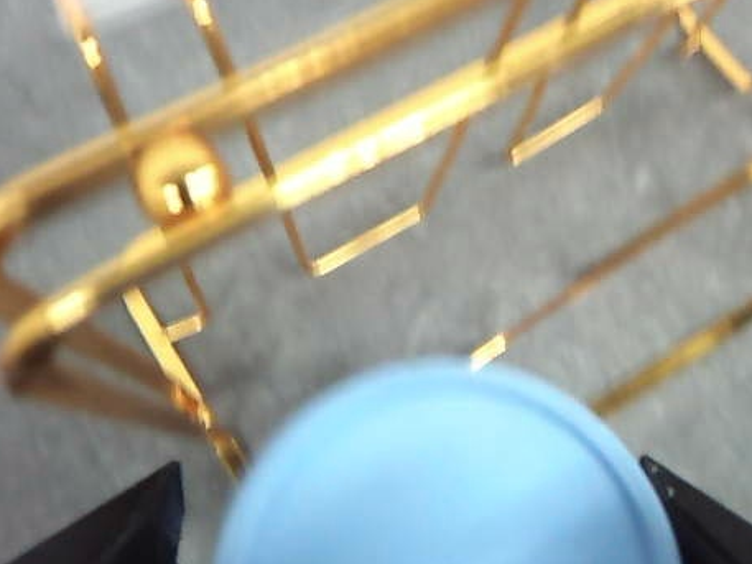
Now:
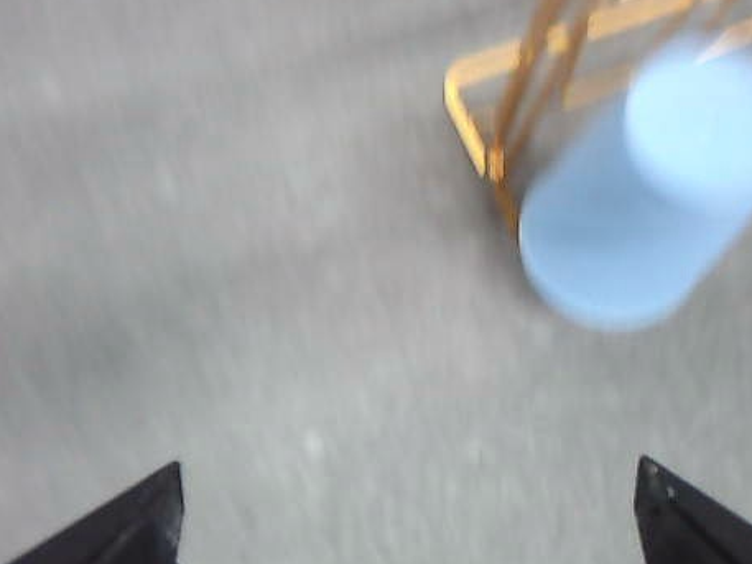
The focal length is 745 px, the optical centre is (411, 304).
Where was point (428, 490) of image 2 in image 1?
out of view
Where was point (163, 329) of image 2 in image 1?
out of view
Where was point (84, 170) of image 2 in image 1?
out of view
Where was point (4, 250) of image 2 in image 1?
out of view
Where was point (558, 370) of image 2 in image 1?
out of view
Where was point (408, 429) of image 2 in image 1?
out of view
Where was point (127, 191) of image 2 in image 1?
out of view
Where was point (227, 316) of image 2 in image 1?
out of view
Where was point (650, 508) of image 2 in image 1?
on the gripper
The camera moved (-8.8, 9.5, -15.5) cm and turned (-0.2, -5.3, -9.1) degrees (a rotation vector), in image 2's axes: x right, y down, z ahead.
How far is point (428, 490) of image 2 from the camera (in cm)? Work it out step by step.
Same point in image 1: out of view, so can't triangulate
Depth by eye ~ 35.7 cm
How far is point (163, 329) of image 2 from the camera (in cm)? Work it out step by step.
Same point in image 1: out of view, so can't triangulate
Depth by eye ~ 36.9 cm
